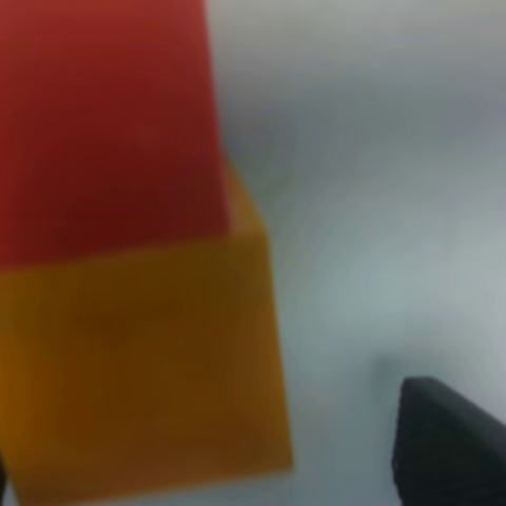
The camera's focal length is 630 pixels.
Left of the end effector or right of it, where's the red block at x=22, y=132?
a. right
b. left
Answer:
b
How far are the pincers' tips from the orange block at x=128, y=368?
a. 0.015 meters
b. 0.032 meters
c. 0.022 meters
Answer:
b
